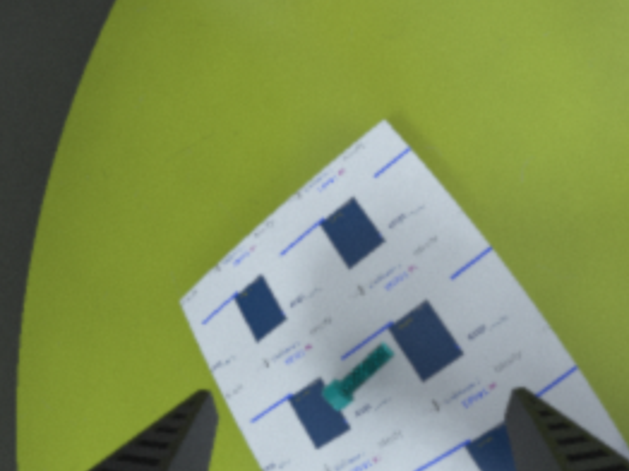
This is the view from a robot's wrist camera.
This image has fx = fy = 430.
- What lateral correction lines the TCP up with the book? Reply in plain English.
- Probably 3.1 cm right.
- how much do we translate the arm in the plane normal to the approach direction to target pixel (334, 66)
Reply in plain English.
- Move 1.4 cm left and 9.8 cm up.
- I need the distance from the fingertips to the bolt. Reply in plain English.
- About 3.9 cm from the bolt.
